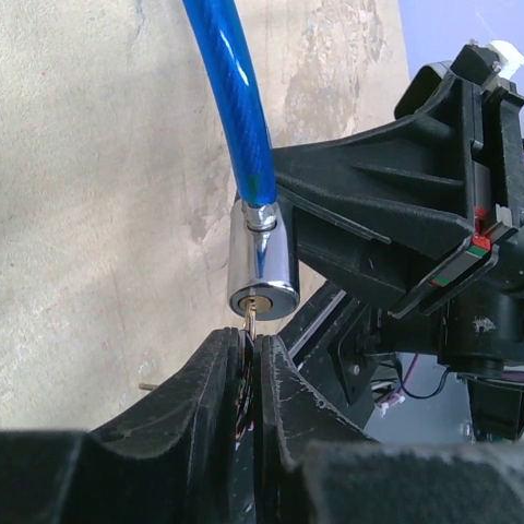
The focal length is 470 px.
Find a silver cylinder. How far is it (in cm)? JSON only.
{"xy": [263, 261], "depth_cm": 15.4}
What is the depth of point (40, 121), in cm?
20.5
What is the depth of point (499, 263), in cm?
20.7
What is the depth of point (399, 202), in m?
0.169
